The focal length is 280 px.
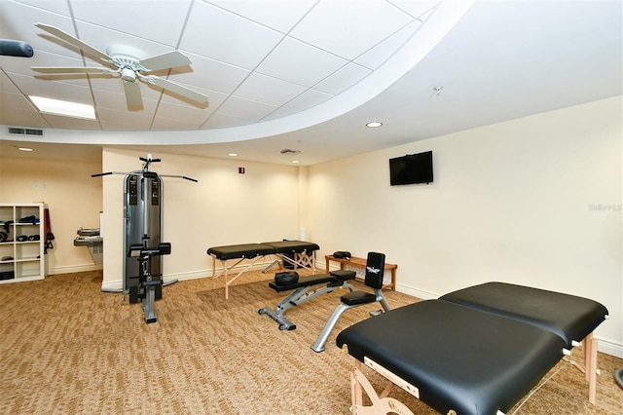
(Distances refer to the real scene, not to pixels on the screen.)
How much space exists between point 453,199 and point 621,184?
1.46 metres

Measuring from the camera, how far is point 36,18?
172 cm

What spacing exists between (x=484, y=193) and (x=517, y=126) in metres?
0.78

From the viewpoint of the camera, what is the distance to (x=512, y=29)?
4.96 ft

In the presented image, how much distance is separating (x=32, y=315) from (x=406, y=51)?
4.86 m

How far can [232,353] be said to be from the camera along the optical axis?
8.07 ft

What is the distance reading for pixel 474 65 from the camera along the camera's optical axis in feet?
6.15

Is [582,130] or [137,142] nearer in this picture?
[582,130]

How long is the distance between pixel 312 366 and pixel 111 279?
3816 millimetres

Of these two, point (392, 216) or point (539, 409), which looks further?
point (392, 216)

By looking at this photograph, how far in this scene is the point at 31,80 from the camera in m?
2.50

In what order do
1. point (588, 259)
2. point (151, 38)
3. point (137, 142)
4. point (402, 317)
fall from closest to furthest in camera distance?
point (402, 317)
point (151, 38)
point (588, 259)
point (137, 142)

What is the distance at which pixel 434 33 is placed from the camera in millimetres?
1648

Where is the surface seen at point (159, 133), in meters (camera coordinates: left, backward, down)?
(2.35, -4.24, -1.13)

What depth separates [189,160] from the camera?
5023 mm

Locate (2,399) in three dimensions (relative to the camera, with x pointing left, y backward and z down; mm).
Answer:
(2079, -1854, 1293)

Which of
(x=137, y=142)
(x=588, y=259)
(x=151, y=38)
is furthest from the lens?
(x=137, y=142)

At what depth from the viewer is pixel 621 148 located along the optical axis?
7.69ft

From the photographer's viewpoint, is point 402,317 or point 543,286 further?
point 543,286

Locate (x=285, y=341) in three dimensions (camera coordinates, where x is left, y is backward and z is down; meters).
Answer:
(0.25, -2.67, 1.30)

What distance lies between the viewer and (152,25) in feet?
5.88

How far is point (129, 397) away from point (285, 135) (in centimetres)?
303

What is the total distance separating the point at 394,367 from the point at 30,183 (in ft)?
23.0
